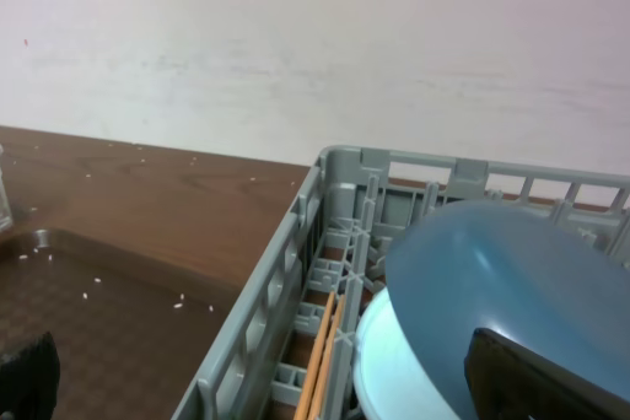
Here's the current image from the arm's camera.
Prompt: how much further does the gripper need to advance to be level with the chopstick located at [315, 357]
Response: Roughly 14.8 centimeters ahead of the tips.

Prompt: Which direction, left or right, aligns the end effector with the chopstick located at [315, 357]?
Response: From what I can see, right.

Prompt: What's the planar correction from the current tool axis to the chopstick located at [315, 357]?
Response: Shift 3.6 centimeters right and 13.9 centimeters down.

